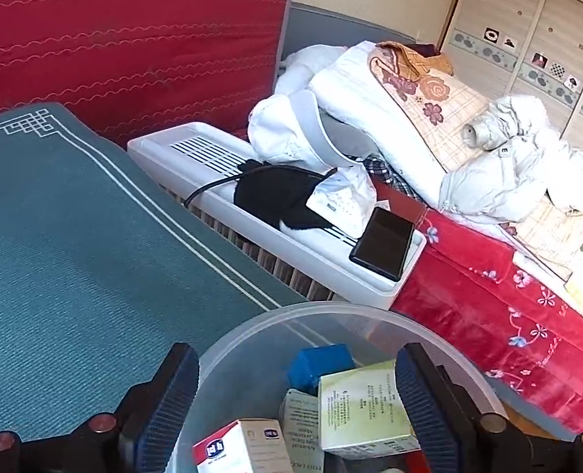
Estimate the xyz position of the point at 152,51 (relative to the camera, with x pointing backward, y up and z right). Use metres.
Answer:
(-0.657, 0.384, -0.284)

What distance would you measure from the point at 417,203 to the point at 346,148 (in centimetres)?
23.2

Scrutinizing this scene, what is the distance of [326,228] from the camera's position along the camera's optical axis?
0.550 metres

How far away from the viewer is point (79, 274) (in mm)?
247

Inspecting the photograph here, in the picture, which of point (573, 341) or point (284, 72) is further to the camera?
point (284, 72)

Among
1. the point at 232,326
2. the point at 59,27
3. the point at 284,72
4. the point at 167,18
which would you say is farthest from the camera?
the point at 284,72

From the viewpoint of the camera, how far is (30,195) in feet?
0.959

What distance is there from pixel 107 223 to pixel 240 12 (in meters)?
0.770

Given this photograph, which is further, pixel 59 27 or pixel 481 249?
pixel 481 249

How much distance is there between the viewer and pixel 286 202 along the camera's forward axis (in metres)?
0.553

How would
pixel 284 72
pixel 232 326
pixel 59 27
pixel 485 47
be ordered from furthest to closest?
pixel 485 47
pixel 284 72
pixel 59 27
pixel 232 326

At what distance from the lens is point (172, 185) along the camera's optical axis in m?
0.597

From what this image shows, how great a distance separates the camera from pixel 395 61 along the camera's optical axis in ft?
3.749

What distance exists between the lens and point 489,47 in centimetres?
303.4

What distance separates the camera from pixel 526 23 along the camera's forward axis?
2.686m

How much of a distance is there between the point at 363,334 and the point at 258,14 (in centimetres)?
93.4

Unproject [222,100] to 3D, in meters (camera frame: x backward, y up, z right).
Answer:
(-0.927, 0.364, -0.183)

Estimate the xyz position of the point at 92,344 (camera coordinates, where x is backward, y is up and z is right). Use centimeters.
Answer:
(-20.9, -6.9, -13.0)

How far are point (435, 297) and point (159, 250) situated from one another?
3.227 ft

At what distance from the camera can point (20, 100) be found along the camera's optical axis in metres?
0.456

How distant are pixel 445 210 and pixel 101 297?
1.023 m

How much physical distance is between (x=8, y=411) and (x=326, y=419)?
18.8 cm

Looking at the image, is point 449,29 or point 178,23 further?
point 449,29
